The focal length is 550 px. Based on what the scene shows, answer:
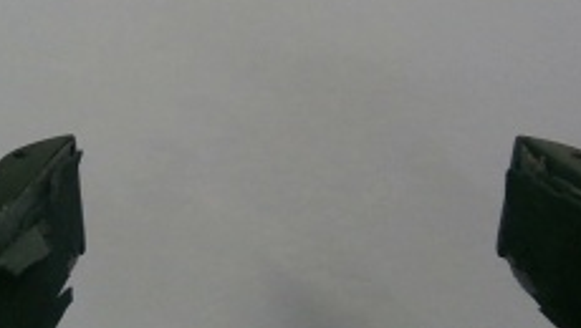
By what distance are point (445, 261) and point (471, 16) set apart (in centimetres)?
10.1

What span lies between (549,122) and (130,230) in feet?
0.46

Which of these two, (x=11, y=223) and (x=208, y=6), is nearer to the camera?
(x=11, y=223)

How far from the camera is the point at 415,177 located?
0.18 m

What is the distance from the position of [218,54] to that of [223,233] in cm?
7.1

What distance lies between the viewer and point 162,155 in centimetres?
17.8

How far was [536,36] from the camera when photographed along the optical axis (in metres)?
0.21

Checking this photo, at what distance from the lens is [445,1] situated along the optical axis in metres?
0.22

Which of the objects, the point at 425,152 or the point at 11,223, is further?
the point at 425,152

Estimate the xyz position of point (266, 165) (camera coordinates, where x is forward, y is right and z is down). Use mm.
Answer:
(177, -8, 0)

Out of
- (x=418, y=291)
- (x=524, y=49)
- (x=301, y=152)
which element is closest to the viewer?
(x=418, y=291)

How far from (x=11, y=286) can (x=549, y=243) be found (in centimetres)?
7.9

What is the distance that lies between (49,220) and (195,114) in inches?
4.18

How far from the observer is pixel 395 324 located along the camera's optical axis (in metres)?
0.15

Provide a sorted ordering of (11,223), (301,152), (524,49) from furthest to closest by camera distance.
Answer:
(524,49)
(301,152)
(11,223)

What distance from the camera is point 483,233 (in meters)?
0.17

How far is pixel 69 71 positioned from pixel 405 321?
0.465 feet

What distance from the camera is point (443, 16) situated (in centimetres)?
21.3

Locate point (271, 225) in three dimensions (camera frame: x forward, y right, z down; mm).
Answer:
(167, -6, 19)

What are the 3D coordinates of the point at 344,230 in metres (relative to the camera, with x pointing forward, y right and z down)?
(0.167, 0.016, 0.020)

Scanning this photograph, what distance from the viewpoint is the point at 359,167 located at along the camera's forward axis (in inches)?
7.01

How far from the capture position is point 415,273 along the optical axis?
0.16 meters

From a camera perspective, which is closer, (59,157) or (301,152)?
(59,157)
